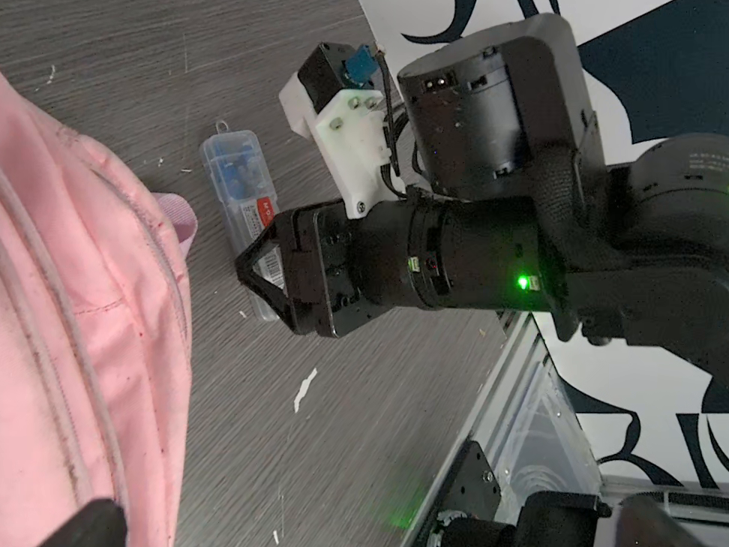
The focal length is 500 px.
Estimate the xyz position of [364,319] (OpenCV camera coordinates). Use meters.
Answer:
(0.001, 0.022, 0.274)

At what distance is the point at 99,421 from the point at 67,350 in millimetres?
30

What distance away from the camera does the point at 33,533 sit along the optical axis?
0.168 meters

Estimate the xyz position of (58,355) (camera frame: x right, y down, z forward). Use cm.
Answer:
(-11.1, 2.7, 18.5)

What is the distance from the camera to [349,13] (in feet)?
1.628

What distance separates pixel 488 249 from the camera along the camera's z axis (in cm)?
21.3

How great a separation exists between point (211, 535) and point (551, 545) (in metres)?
0.223

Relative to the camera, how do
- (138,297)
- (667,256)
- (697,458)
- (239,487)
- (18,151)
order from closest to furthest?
(667,256) < (18,151) < (138,297) < (239,487) < (697,458)

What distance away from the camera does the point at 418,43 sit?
0.566 metres

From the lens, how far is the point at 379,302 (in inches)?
10.55

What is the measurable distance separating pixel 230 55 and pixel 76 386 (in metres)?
0.271

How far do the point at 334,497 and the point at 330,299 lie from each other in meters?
0.187

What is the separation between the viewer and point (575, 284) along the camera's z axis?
18.9 centimetres

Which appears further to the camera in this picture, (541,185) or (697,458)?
(697,458)

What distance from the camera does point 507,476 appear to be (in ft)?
1.803

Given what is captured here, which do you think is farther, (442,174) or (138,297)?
(138,297)

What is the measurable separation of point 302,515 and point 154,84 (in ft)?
0.954

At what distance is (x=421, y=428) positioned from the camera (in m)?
0.464

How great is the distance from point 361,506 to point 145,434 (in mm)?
222

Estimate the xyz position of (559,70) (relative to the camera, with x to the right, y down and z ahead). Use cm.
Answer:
(6.7, -6.6, 17.1)

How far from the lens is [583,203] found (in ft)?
0.596

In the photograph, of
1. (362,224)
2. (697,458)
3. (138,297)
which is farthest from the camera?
(697,458)

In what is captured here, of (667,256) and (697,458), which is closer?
(667,256)
